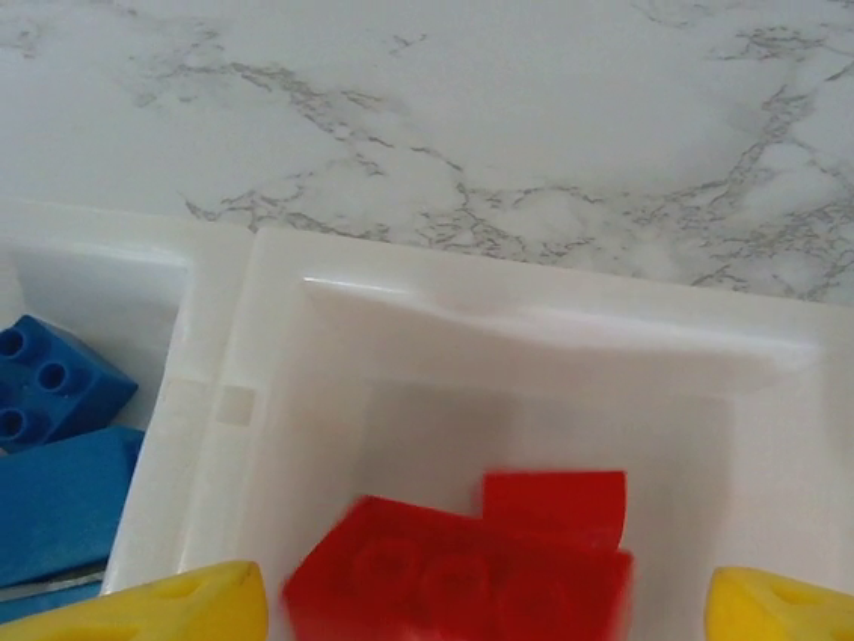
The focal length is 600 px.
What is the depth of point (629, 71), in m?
0.21
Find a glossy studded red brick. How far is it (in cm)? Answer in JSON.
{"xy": [491, 625], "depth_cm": 10.4}
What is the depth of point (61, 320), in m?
0.18
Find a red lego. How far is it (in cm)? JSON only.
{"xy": [575, 506], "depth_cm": 14.5}
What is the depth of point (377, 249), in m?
0.11
